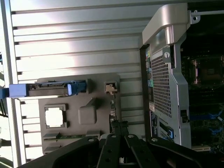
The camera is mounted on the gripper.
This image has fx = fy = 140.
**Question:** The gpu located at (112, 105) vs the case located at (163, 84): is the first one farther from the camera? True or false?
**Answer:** true

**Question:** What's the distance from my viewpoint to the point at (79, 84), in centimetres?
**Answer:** 25.7

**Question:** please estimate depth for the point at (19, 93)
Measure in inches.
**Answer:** 8.3

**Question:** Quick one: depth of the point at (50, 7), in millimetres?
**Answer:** 361

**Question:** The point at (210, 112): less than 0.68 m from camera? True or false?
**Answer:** true

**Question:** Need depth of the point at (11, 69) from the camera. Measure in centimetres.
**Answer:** 36.6

